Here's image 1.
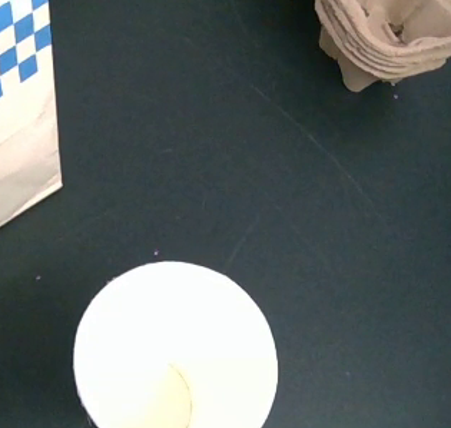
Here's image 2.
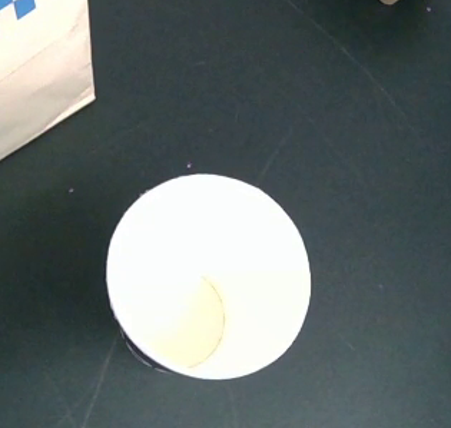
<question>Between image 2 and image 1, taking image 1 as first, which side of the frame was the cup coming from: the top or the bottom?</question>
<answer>the bottom</answer>
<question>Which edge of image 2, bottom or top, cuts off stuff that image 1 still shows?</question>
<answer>top</answer>
